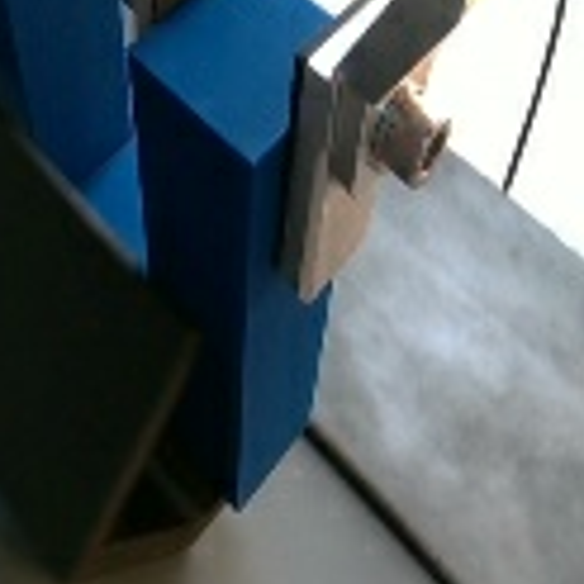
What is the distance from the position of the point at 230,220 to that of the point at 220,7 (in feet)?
0.097

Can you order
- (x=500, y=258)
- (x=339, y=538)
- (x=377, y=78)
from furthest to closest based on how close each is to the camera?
(x=500, y=258) > (x=339, y=538) > (x=377, y=78)

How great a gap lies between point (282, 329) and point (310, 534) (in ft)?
0.453

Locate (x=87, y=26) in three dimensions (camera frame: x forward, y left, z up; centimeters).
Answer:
(17.5, 4.9, 4.8)

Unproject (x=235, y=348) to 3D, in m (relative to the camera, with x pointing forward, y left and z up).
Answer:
(0.147, 0.011, -0.008)

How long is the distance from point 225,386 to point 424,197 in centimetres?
33.1

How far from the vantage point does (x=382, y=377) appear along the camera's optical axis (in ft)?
1.299

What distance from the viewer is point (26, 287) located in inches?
6.19

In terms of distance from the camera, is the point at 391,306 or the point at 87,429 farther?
the point at 391,306

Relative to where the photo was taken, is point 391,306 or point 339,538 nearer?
point 339,538

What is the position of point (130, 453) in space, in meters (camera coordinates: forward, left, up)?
(0.146, 0.032, -0.024)

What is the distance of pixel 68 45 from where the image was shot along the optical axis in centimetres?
17.3

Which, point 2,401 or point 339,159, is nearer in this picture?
point 339,159

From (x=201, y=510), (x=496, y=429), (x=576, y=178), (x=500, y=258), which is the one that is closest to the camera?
(x=201, y=510)

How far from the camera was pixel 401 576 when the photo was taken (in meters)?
0.321

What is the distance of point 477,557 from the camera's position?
0.354 m

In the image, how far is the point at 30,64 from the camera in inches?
6.56

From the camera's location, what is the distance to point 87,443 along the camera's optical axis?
0.149 metres

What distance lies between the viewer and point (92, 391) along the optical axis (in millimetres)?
149

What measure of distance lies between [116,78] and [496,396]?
10.72 inches

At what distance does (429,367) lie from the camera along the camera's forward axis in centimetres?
40.4

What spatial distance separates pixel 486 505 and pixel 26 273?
0.271 metres

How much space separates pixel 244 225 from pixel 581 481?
1.016 ft
